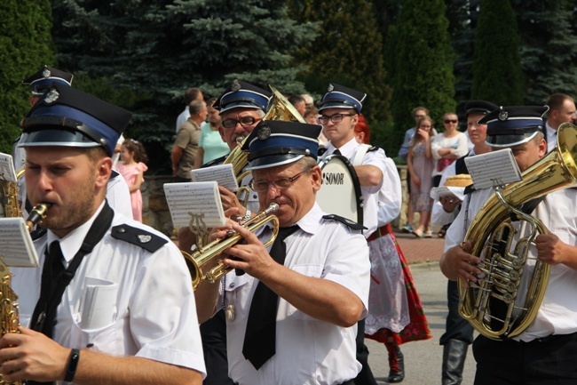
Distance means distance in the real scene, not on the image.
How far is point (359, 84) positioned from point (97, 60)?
52.9 ft

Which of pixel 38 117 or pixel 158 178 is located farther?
pixel 158 178

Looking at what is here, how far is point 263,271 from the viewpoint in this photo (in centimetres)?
368

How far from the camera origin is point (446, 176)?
723 cm

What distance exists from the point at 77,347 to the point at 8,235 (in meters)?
0.42

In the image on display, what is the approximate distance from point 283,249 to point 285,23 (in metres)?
13.5

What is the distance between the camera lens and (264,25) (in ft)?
55.9

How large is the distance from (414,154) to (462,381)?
31.1ft

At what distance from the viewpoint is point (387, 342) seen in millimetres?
7887

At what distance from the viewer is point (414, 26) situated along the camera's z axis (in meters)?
23.9

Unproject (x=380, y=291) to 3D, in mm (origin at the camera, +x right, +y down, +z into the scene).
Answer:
(703, 754, 7836)

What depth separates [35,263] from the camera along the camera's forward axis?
2.73 m

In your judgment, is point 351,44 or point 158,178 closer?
point 158,178

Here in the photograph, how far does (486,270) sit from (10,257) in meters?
2.79

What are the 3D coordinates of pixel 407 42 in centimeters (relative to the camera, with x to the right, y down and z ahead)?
(279, -351, 2395)

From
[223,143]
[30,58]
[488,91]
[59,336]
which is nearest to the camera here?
[59,336]

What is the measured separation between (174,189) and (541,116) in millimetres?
2369

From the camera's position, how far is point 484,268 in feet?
16.3

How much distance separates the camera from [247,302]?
417cm

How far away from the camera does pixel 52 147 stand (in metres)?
2.92

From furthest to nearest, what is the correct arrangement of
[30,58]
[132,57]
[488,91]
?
1. [488,91]
2. [132,57]
3. [30,58]

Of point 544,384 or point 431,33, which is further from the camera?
point 431,33

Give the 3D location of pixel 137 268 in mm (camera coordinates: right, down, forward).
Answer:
(-436, 217, 2951)
